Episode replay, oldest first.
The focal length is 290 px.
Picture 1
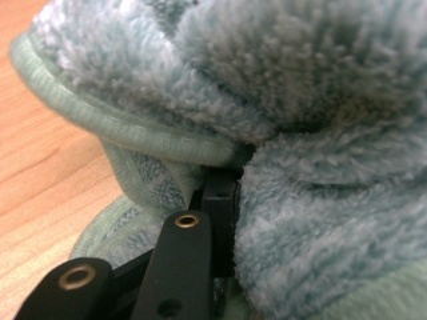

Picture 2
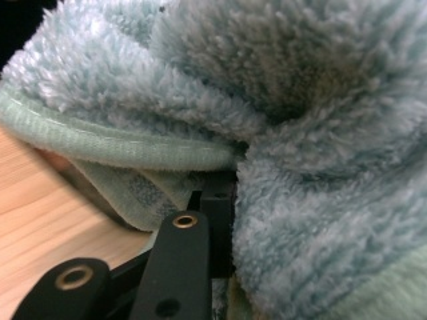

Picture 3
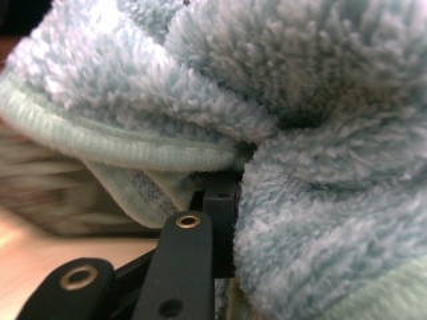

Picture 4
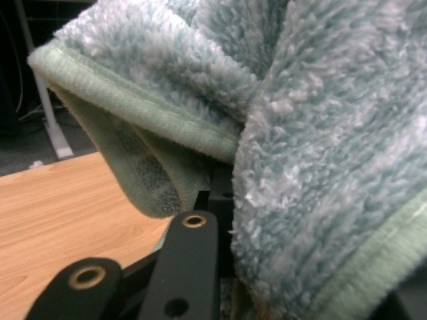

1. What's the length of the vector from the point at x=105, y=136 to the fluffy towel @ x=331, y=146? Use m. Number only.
0.075
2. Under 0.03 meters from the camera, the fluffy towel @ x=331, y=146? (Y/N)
N
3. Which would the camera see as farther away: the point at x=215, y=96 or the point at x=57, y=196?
point at x=57, y=196
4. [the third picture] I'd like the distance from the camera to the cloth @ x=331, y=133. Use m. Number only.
0.064
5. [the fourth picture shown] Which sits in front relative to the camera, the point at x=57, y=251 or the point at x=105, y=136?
point at x=105, y=136
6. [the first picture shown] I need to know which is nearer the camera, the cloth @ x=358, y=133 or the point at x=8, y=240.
cloth @ x=358, y=133
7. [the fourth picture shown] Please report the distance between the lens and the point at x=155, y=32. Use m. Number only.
0.080
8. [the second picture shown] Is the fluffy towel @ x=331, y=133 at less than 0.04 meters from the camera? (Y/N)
N
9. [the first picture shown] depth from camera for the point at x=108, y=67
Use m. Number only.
0.075
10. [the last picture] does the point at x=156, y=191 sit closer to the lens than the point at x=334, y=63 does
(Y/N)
N
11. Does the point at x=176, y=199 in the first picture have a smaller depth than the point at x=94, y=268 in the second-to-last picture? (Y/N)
N
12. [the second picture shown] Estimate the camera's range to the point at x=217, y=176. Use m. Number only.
0.096
